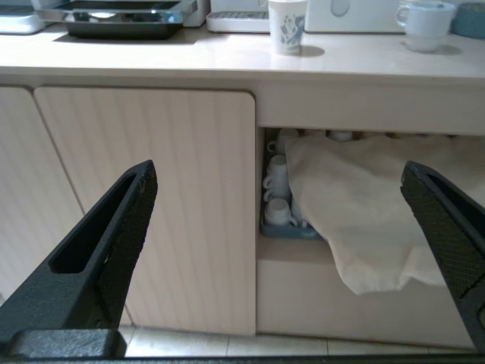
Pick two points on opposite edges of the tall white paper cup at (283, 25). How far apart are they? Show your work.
Physical size ≈ 6.1 cm
Edges: (269, 25), (304, 25)
Size in pixels = 304 - 269 = 35 px
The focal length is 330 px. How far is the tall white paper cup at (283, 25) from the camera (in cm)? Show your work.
Depth = focal length · physical size / size in pixels = 330 · 6.1 / 35 = 57.5 cm
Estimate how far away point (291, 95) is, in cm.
56.9
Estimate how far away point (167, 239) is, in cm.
81.4
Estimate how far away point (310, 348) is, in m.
1.047
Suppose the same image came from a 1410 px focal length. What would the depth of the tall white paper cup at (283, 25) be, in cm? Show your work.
Depth = focal length · physical size / size in pixels = 1410 · 6.1 / 35 = 245.7 cm
